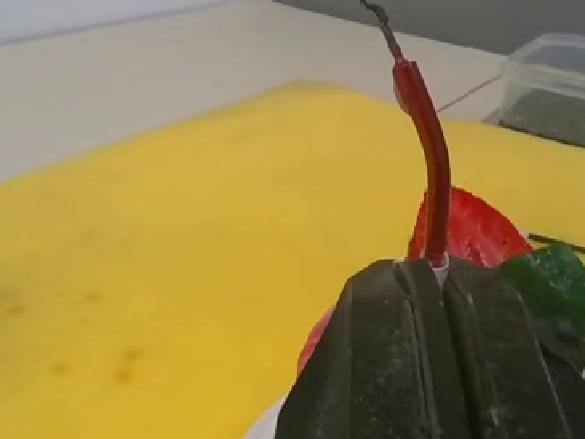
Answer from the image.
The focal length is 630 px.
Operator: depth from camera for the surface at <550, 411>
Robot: 5.9 cm
